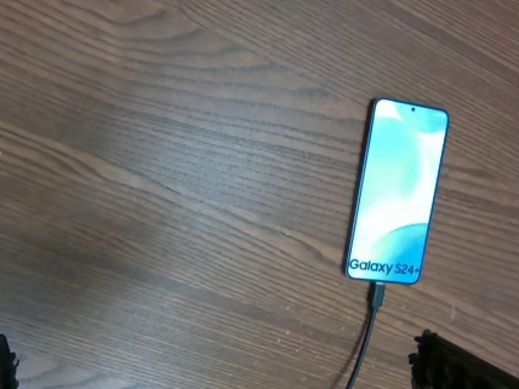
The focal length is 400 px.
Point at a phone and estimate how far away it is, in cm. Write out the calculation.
Position in the image: (409, 125)
Edges: (380, 281), (412, 103)
Span in pixels = √((412 - 380)² + (281 - 103)²) = 181 px
True span ≈ 15.6 cm
Depth = focal length × true span / span in pixels = 400 × 15.6 / 181 = 34.5 cm
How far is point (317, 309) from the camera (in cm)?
34.8
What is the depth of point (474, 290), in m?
0.380
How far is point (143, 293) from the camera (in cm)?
31.6
